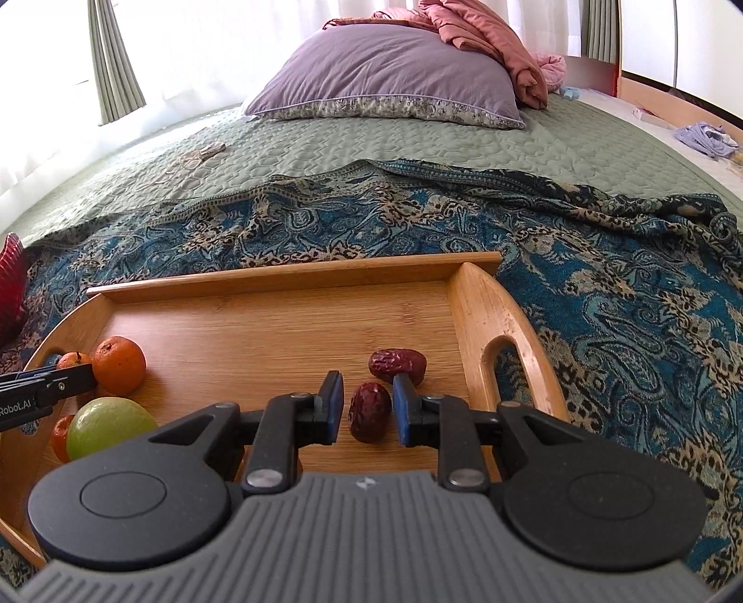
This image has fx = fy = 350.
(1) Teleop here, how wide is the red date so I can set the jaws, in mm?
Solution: 19
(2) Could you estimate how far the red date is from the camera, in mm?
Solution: 159
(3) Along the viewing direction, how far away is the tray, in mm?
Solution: 207
